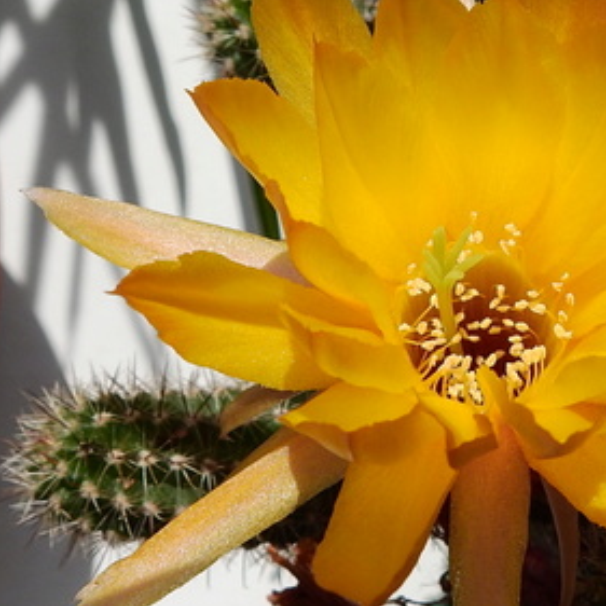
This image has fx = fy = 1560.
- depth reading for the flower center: 16.3 cm
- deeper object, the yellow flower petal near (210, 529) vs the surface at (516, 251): The surface at (516, 251)
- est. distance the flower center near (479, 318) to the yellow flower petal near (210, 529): 4.1 cm
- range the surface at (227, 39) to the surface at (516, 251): 4.8 cm
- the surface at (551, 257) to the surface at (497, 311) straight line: 1.2 cm
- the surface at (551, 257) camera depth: 15.2 cm
